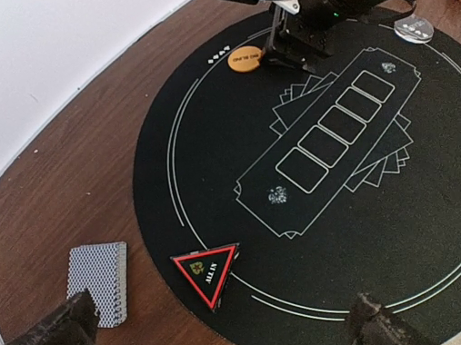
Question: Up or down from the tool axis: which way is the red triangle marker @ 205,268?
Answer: Down

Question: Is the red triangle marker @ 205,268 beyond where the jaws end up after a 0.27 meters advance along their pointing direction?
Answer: Nope

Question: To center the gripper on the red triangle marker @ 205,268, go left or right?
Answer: Left

